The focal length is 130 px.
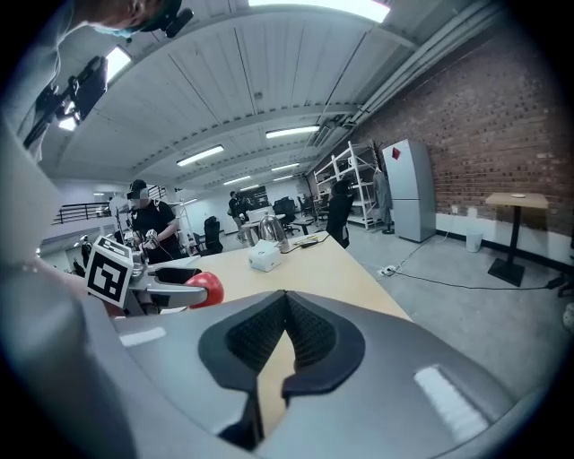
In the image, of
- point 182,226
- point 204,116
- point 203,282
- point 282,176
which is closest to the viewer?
point 203,282

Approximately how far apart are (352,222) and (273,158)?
3.403 m

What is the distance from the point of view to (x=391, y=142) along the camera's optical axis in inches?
79.49

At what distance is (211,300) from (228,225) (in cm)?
511.6

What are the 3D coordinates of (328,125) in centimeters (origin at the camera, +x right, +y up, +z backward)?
(102.4, 247.5, -285.5)

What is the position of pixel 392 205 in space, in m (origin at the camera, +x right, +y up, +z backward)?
(1.837, 0.329, -2.021)

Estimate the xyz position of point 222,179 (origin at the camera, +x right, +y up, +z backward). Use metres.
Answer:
(-2.373, 1.646, -4.579)

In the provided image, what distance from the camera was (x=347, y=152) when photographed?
2755 millimetres

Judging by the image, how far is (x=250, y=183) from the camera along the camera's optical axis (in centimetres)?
482.9

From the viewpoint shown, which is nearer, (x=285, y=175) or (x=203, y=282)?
(x=203, y=282)

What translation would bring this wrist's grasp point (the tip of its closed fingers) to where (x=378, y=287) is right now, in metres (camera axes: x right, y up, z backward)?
(0.237, -0.107, -0.183)

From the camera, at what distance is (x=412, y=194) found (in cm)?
149.3

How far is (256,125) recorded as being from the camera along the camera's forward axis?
2.295 m

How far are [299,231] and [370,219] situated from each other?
6.800 feet

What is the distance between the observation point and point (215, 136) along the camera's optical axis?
225.2cm

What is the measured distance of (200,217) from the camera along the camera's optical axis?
4.619m

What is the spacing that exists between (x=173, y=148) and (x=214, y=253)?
231.5 cm

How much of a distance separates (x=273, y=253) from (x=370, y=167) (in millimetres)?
3145

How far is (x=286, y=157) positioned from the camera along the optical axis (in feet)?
15.056

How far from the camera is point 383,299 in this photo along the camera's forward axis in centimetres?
24.5

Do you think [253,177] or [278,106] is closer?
[278,106]

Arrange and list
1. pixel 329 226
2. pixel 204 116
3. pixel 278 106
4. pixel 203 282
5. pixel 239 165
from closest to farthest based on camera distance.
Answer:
pixel 203 282 < pixel 329 226 < pixel 204 116 < pixel 278 106 < pixel 239 165

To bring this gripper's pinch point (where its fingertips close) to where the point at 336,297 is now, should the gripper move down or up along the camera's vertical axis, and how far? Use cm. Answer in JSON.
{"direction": "down", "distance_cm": 13.0}

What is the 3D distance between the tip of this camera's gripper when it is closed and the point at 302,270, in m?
0.399

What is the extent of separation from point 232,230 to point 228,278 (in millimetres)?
4701

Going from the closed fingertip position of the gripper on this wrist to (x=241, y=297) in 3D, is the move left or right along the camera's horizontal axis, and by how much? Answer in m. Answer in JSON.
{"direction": "left", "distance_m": 0.141}

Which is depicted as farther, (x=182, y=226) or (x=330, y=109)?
(x=182, y=226)
